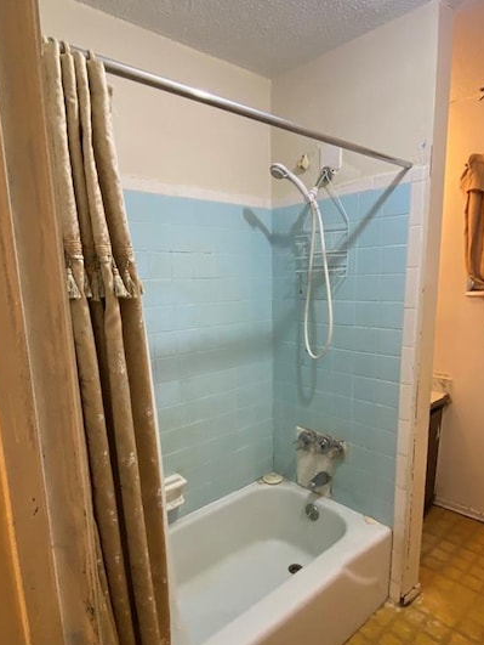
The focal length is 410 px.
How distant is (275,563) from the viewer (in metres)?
1.92

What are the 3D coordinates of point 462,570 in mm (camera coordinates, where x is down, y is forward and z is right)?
(1236, 1910, 1090)

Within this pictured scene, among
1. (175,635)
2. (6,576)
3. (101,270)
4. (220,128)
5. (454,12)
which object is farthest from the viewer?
(220,128)

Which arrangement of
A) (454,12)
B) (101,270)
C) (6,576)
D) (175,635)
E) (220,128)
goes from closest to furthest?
(6,576), (101,270), (175,635), (454,12), (220,128)

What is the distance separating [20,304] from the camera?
0.36 meters

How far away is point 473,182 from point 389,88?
85 centimetres

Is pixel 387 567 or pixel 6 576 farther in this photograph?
pixel 387 567

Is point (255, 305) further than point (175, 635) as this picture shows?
Yes

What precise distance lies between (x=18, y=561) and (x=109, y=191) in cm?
68

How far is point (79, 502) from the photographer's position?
43cm

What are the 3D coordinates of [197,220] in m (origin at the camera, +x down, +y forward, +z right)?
(-0.43, 1.85, -0.20)

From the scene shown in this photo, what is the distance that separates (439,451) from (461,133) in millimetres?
1794

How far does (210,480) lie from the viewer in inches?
76.9

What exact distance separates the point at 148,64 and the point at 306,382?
151cm

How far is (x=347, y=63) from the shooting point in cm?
180

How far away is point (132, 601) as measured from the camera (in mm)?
783

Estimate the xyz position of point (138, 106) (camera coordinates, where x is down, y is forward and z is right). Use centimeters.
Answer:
(-81, 167, -40)

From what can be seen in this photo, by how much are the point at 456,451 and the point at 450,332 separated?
0.71 metres

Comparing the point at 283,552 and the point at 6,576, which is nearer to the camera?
the point at 6,576

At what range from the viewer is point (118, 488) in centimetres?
79

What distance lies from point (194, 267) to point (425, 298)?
0.97 m

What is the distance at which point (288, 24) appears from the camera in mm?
1675

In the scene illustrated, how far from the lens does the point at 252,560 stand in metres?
1.94
